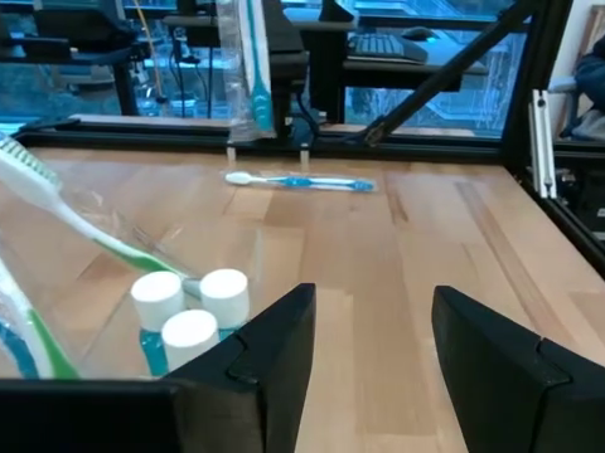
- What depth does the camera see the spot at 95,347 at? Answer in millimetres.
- 294 millimetres
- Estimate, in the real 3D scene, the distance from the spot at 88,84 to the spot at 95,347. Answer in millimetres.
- 2955 millimetres
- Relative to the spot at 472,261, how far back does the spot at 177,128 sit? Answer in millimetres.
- 291 millimetres
